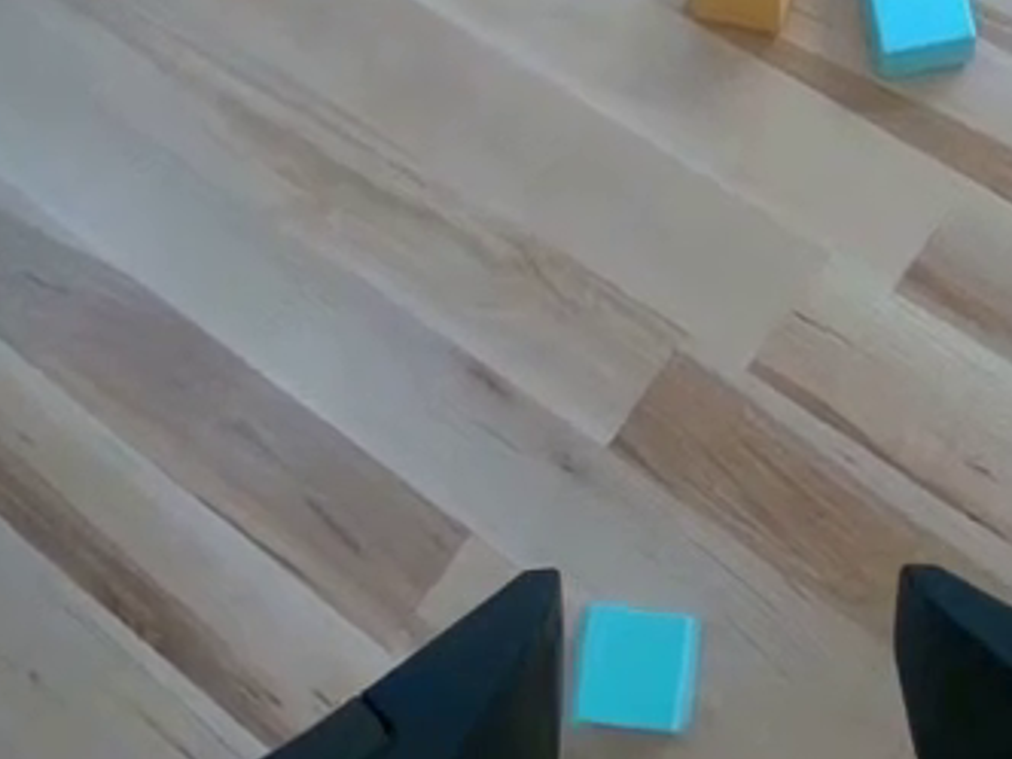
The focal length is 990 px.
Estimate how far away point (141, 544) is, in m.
0.315
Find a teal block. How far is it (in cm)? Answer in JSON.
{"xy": [635, 669], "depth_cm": 26.1}
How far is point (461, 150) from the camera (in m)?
0.332
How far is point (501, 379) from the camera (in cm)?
31.4
